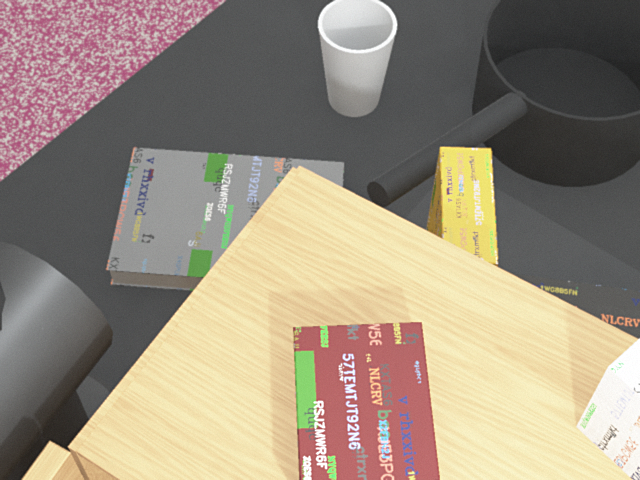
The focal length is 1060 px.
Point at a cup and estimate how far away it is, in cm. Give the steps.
Position in the image: (356, 67)
Endpoints: (323, 58), (388, 58)
Size in the image = 388 - 323 = 65 px
True size ≈ 5.6 cm
Distance = focal length · true size / size in the image = 1060 · 5.6 / 65 = 91.3 cm
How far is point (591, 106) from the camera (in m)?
0.975
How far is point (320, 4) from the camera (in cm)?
104.9
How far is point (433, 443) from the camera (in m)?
0.547
